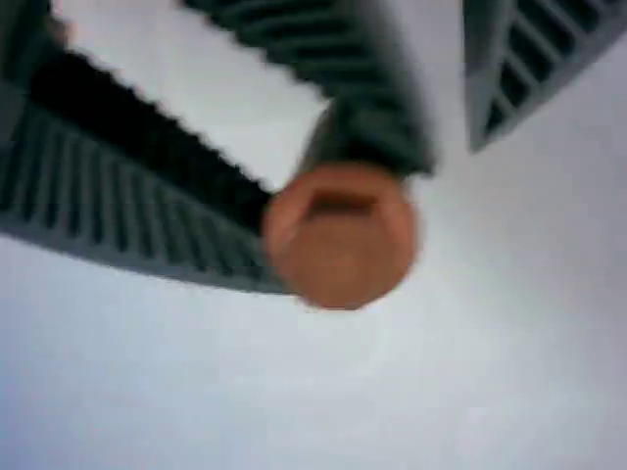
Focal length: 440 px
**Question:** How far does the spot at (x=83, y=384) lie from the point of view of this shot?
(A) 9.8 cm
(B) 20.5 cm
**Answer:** (B) 20.5 cm

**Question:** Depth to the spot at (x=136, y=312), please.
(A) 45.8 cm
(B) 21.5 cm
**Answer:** (B) 21.5 cm

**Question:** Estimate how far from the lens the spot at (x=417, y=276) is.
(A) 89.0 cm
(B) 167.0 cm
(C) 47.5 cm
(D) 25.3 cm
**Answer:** (D) 25.3 cm

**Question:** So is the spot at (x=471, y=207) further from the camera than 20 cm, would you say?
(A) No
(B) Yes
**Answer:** (B) Yes

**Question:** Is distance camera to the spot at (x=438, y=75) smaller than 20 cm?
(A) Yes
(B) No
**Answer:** (B) No

